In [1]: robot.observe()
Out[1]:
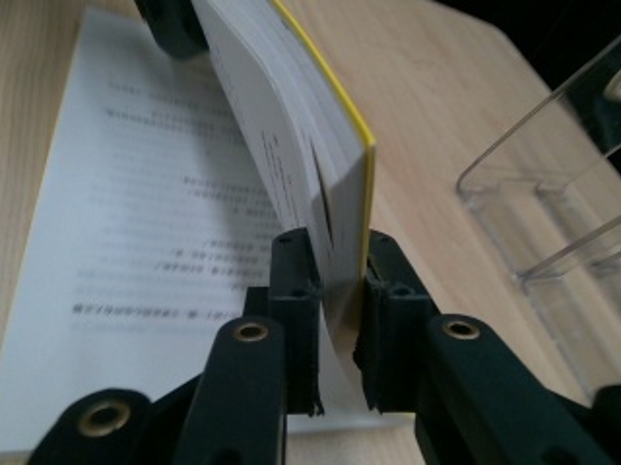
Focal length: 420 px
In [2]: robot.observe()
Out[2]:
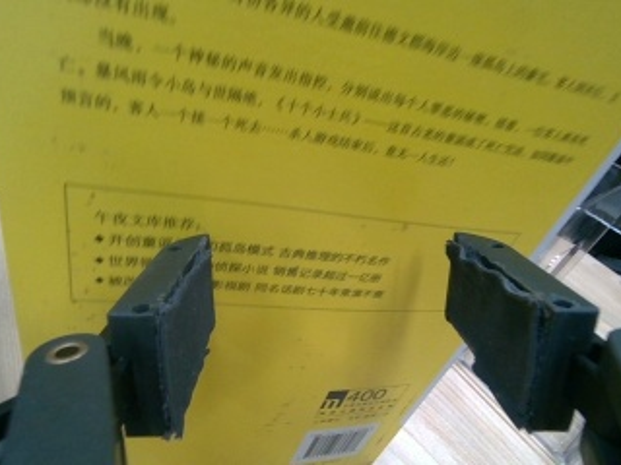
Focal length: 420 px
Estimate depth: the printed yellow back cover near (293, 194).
10.8 cm.
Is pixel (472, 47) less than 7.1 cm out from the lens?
no
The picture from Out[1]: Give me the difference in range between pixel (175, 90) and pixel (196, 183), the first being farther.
That's about 3.1 cm.
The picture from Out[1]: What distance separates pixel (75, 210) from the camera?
Estimated at 16.5 cm.
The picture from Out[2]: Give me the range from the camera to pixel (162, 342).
Roughly 6.4 cm.
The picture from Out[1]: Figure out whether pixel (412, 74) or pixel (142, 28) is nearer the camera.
The closer one is pixel (142, 28).
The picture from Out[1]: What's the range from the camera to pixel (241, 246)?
Roughly 19.2 cm.
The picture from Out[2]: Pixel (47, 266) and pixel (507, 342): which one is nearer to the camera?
I'd say pixel (507, 342).
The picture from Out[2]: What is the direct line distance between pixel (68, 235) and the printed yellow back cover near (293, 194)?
~5.6 cm
